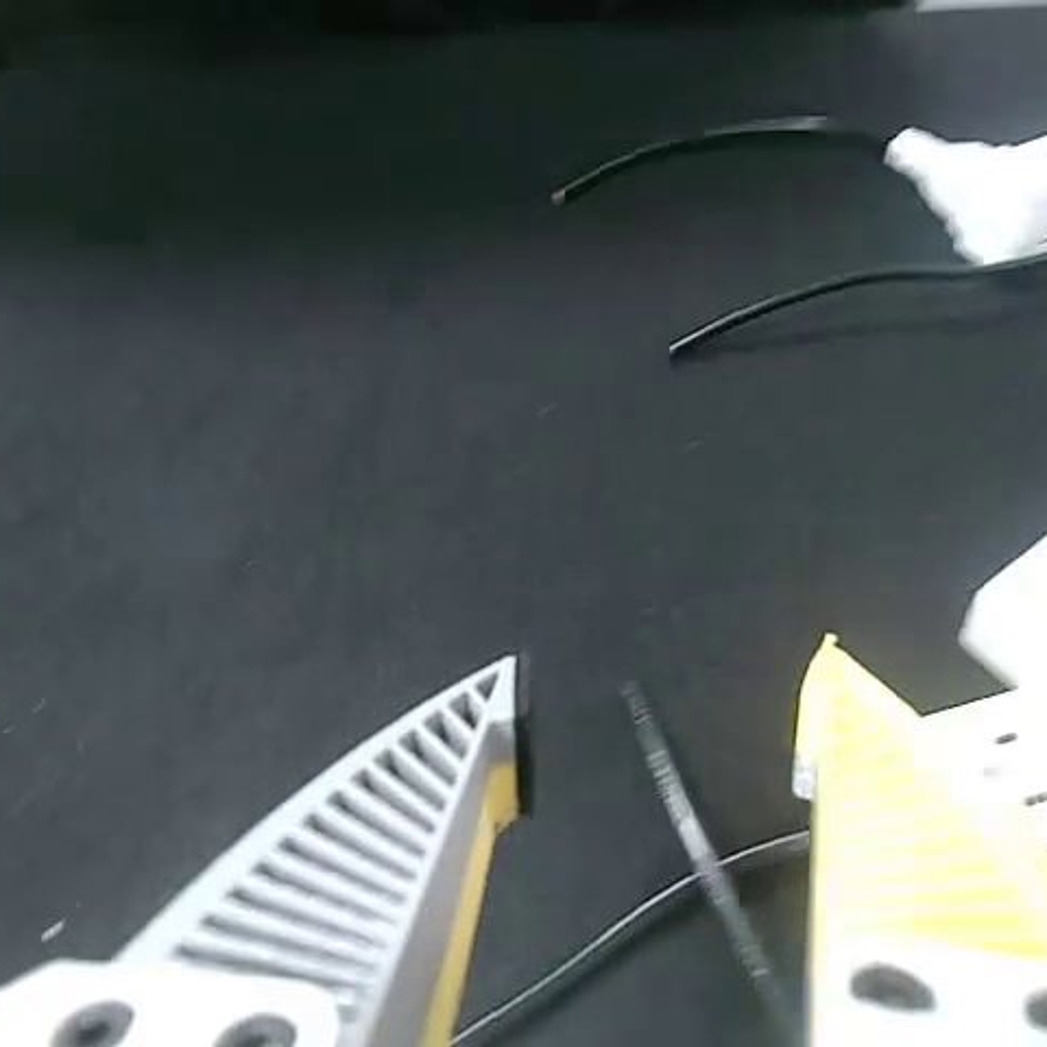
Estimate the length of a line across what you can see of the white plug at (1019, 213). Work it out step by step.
Physical span ≈ 3.0 cm
Edge pixels: (1016, 146), (1021, 255)
Span in pixels = √((1021 − 1016)² + (255 − 146)²) = 109 px
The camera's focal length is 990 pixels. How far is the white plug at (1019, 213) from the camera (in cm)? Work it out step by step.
Distance from the camera = focal length × physical span / span in pixels = 990 × 3.0 / 109 = 27.2 cm
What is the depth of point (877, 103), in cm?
34.3
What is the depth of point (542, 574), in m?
0.236
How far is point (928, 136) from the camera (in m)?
0.330
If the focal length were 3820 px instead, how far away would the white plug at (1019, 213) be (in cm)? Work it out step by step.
Distance from the camera = focal length × physical span / span in pixels = 3820 × 3.0 / 109 = 105.1 cm
